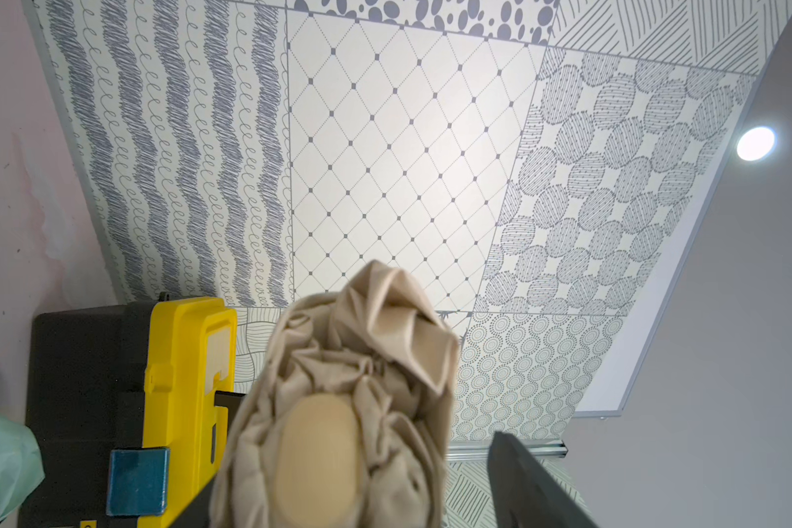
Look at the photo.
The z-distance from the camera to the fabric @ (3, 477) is 0.259m.
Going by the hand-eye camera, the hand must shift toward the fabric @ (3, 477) down.
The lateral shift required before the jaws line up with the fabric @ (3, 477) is 0.293m left.
